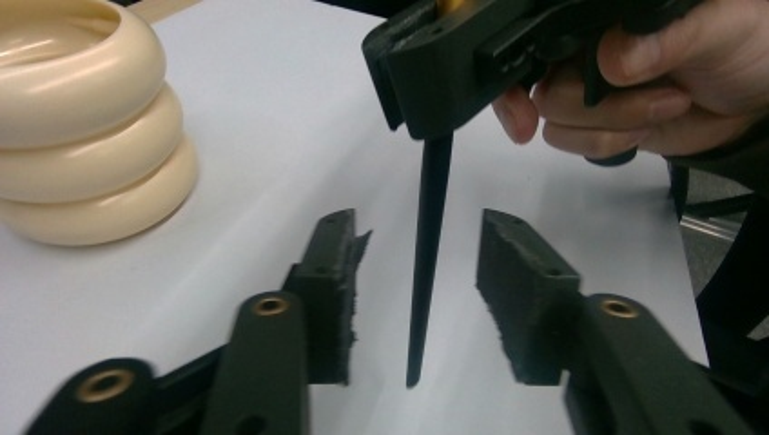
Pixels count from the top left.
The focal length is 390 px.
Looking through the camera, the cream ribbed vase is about 17.6 centimetres away.
